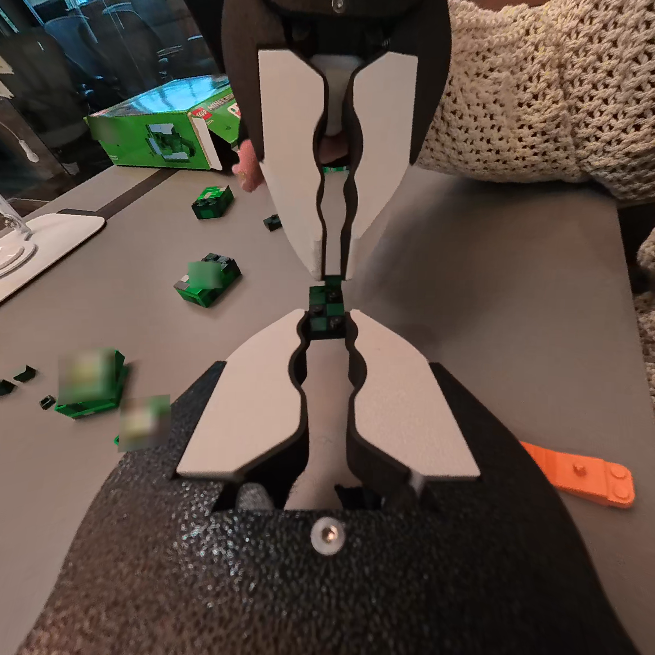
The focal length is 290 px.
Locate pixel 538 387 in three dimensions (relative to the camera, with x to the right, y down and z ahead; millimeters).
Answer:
(117, 34, 161)

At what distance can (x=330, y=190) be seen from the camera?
1.149ft

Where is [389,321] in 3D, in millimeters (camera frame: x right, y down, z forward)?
(44, -5, 209)

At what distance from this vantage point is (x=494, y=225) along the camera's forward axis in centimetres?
25.8

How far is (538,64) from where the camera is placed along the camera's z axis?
0.708 ft

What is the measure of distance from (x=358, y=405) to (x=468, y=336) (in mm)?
140

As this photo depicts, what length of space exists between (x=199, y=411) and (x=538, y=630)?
0.249 feet

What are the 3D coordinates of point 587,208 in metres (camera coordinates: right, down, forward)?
(0.219, -0.100, 0.250)

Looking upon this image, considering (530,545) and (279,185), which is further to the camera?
(279,185)

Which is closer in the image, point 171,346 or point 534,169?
point 171,346

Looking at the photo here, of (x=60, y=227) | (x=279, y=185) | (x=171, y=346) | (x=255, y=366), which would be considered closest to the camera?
(x=255, y=366)

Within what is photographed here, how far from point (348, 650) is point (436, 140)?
29.6 cm

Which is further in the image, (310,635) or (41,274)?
(41,274)

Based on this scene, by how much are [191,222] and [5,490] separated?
0.30m

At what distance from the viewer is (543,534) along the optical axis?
0.05 m

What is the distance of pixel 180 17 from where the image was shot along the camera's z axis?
3007mm

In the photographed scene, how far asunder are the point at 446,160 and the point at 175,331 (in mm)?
274

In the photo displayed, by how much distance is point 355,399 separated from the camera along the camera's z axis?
3.19 inches

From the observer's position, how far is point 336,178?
1.199 ft

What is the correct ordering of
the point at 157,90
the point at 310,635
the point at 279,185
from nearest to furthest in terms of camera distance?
1. the point at 310,635
2. the point at 279,185
3. the point at 157,90

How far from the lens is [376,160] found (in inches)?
4.92

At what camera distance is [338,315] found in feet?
0.42

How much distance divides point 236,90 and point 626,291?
0.25 metres
